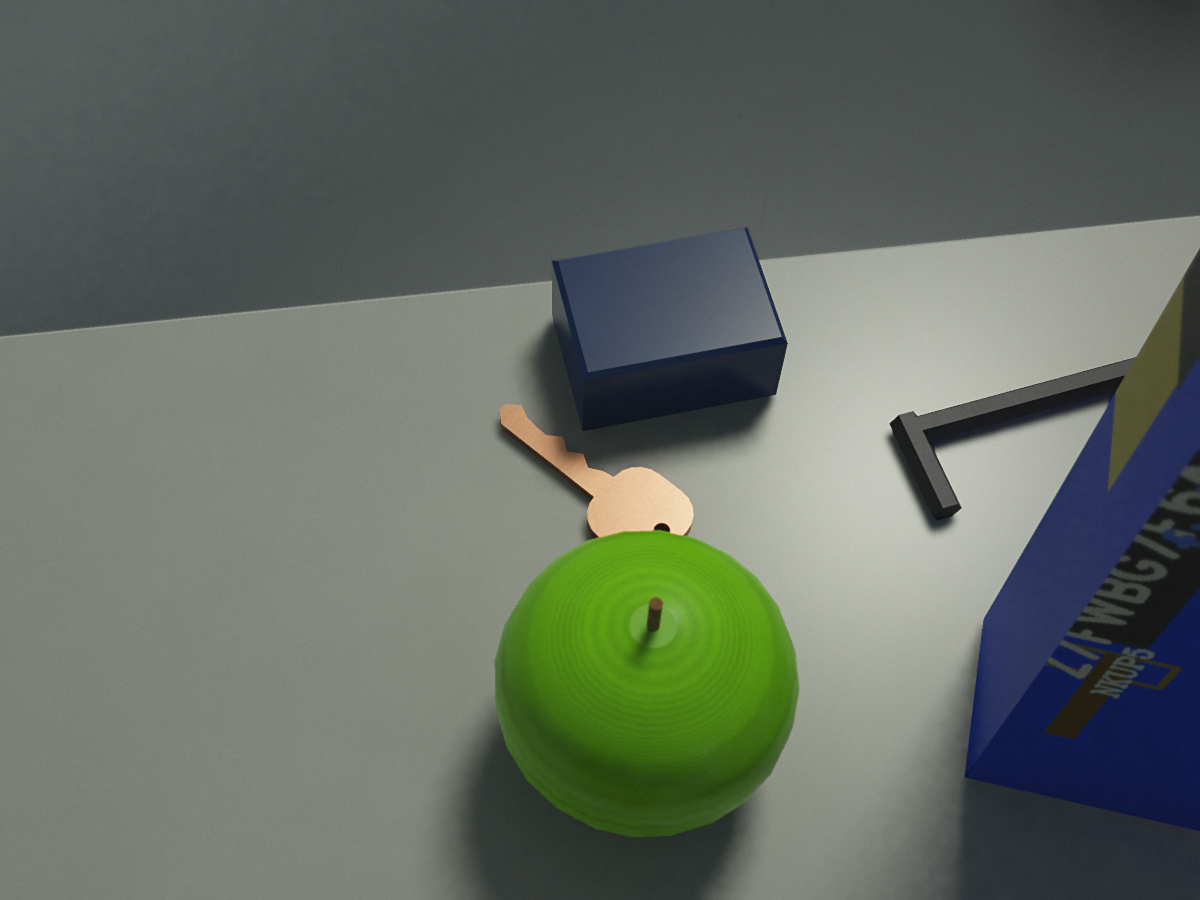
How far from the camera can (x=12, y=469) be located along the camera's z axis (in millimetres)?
370

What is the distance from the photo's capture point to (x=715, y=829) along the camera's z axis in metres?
0.331

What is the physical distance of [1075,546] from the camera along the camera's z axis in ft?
0.907

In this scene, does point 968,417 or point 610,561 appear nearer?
point 610,561

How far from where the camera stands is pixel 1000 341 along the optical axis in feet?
1.292

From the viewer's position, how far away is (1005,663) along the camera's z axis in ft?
1.043

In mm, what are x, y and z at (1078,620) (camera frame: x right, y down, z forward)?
(80, 29, 264)

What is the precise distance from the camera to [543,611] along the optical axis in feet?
0.988

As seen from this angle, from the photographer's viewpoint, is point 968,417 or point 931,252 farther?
point 931,252

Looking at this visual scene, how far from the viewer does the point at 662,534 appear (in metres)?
0.313

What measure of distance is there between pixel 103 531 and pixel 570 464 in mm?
109

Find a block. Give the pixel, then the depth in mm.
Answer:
(666,328), 363 mm

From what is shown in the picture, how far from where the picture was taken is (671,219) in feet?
4.181

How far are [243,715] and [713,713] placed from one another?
0.365ft

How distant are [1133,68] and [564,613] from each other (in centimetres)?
122.4

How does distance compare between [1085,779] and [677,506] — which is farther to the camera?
[677,506]

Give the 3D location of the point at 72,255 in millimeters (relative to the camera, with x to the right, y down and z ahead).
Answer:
(-418, -154, 1243)

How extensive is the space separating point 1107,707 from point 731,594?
7.2 centimetres
